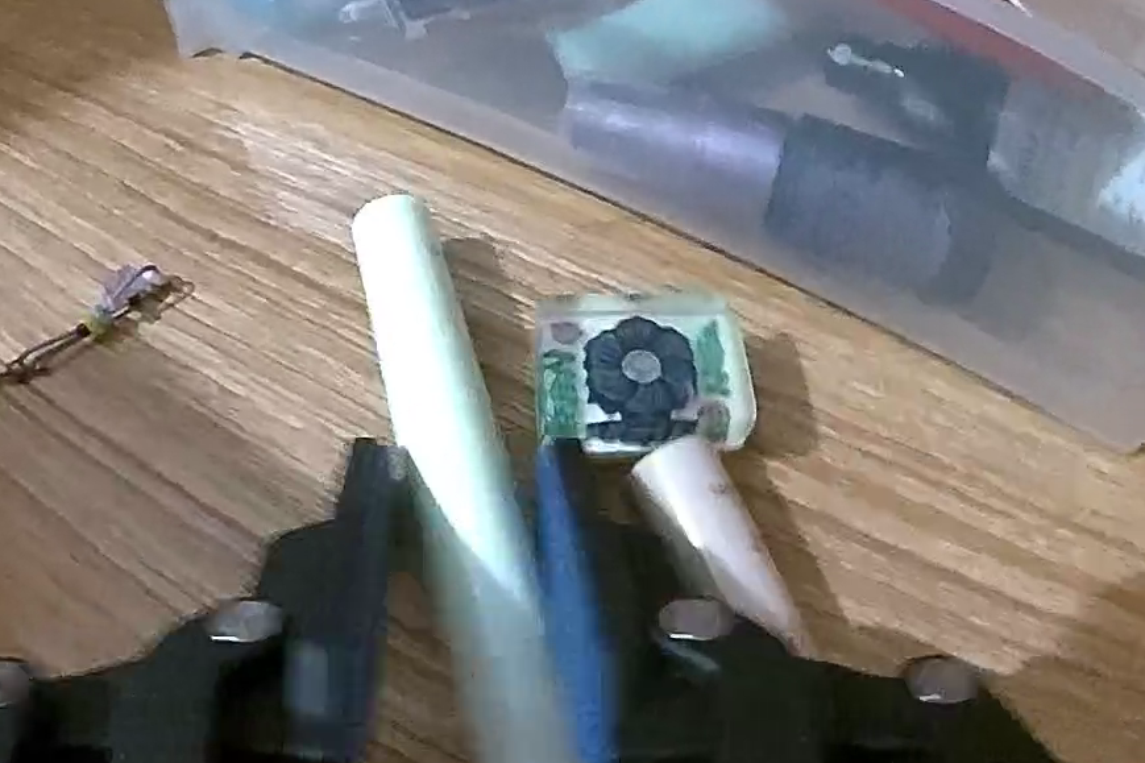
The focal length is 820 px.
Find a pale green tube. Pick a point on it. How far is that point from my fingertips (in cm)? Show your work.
Where the fingertips would meet: at (463, 491), depth ≈ 12.9 cm
Pale green tube: at (474, 535), depth ≈ 10.6 cm
Forward = object depth - fingertip depth = 10.6 - 12.9 = -2.3 cm
Right of the fingertips ≈ 0.1 cm
Down from the fingertips ≈ 0.0 cm
Total distance = √(forward² + right² + down²) = √((-2.3)² + 0.1² + 0.0²) = 2.3 cm
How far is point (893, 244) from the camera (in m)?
0.129
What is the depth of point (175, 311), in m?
0.154
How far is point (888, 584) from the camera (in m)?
0.114
